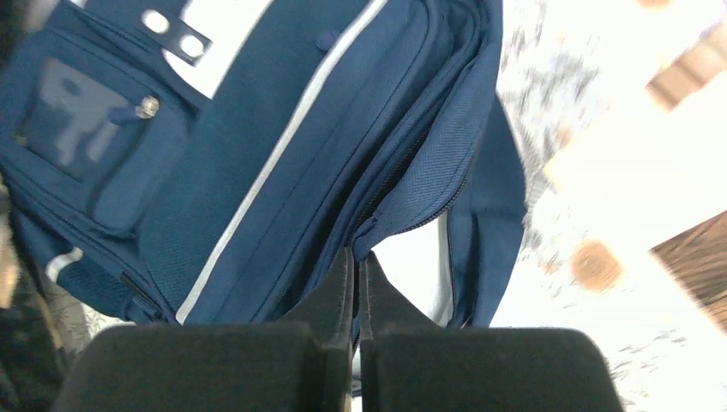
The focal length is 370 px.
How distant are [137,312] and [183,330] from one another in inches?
13.27

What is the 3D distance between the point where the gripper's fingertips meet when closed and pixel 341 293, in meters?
0.053

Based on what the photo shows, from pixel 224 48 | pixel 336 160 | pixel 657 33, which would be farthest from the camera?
pixel 657 33

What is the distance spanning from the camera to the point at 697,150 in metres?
0.324

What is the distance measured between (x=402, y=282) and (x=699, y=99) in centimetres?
31.3

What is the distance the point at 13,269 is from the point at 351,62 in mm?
310

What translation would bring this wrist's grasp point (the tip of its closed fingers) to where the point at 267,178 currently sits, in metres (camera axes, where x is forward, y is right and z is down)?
(0.123, -0.070, -0.042)

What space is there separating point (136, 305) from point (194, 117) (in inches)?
6.54

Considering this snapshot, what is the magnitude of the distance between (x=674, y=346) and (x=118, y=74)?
527 mm

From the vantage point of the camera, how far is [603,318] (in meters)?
0.321

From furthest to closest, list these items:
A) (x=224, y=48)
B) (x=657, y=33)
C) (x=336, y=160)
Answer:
(x=657, y=33) → (x=224, y=48) → (x=336, y=160)

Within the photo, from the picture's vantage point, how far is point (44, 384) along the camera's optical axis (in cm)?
28.9

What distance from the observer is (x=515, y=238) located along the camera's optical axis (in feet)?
0.958

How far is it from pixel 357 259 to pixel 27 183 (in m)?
0.332

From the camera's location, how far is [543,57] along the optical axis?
0.337 m

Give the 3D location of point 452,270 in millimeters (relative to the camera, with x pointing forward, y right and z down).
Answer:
(292, 69, 48)

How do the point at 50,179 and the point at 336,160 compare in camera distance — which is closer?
the point at 336,160

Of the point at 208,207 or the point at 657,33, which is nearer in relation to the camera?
the point at 208,207

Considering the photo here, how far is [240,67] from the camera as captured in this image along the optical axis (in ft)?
0.942

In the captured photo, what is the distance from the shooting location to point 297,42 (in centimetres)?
28.0

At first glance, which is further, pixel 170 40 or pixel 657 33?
pixel 657 33

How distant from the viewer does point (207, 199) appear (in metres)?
0.287

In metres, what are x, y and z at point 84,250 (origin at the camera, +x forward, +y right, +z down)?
(0.309, -0.238, 0.034)

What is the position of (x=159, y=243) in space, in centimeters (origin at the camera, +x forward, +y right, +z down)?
(29.2, -16.4, 2.7)

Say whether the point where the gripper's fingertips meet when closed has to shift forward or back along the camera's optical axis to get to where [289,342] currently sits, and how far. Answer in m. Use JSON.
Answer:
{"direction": "back", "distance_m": 0.116}

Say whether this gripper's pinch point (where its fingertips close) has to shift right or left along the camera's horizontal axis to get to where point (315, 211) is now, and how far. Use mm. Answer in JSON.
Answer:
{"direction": "left", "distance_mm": 32}

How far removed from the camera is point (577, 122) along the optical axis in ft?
1.089
